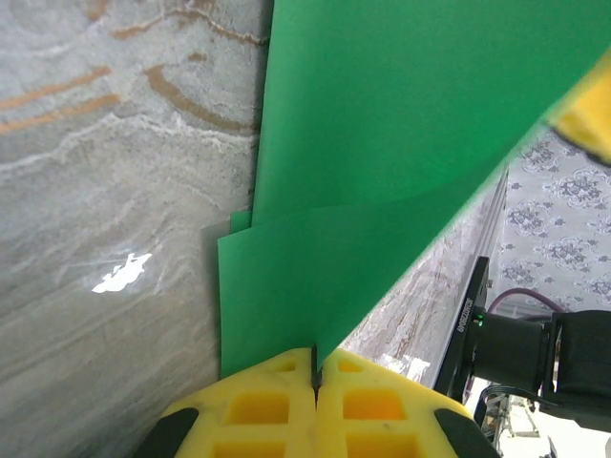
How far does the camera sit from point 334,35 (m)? 0.074 metres
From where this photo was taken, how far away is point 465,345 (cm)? 33.5 centimetres
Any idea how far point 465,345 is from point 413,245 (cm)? 30.3 centimetres
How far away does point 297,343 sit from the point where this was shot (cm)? 8.7 centimetres
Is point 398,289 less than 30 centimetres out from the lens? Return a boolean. True
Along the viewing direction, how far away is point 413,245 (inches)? 2.9 inches
